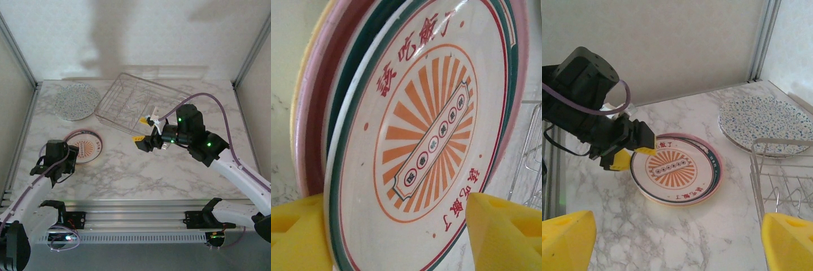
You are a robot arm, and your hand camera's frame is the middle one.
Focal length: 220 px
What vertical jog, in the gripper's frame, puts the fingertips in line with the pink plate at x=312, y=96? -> 4.7 centimetres up
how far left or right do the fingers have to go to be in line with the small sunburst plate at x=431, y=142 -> 1.7 centimetres to the right
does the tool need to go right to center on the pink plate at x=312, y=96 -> no
